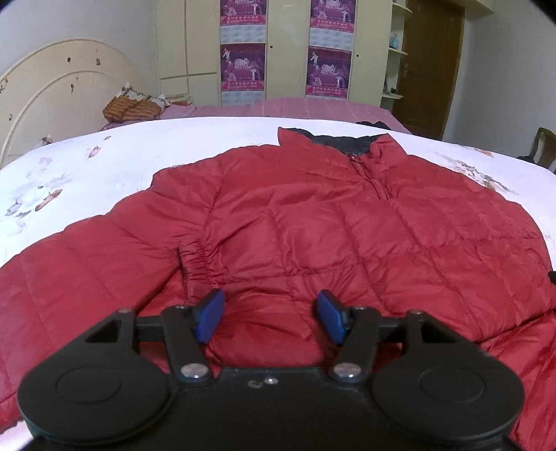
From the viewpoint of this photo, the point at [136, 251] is 171 millimeters away.
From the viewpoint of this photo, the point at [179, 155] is 333 millimeters away.
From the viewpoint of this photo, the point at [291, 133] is 326 millimeters away.
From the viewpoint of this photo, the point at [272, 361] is 123 millimeters away.
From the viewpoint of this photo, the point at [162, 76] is 1870 millimeters away.
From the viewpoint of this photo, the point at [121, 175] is 292 millimeters away.
